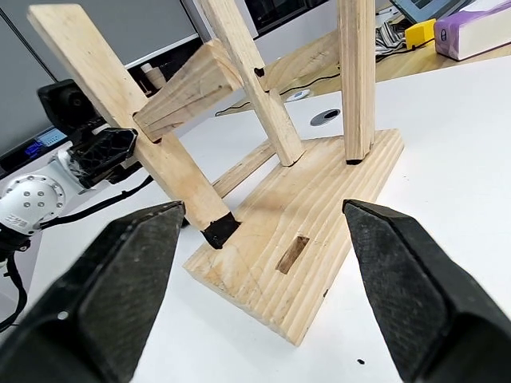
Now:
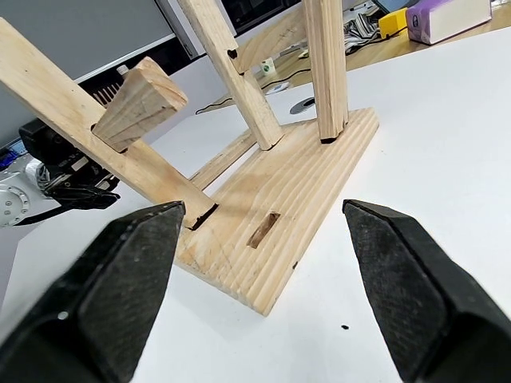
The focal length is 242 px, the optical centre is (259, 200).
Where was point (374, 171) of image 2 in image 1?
[397, 197]
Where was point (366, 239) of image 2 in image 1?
on the gripper
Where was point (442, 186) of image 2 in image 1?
[467, 221]
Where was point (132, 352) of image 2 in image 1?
on the gripper
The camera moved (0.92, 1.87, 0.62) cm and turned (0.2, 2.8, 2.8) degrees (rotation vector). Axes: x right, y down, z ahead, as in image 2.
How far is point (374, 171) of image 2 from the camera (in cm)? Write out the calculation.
Match in image 1: (397, 197)
Lens distortion: small
Corrected for the turn = (397, 197) rotated by (-0.2, -2.8, -2.8) degrees = (381, 192)
Disparity in y = 192 − 171 = 21 px
Pixels from centre = 192 − 200 = -8 px
Depth = (focal length × move down − pixels from centre × move ahead) / disparity = (242 × 1.87 − (-8) × 0.62) / 21 = (452.54 − (-4.96)) / 21 = 457.5 / 21 = 21.8 cm
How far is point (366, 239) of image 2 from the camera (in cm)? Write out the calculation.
Match in image 1: it moves with the camera, so can't triangulate
Depth ≈ 8.4 cm
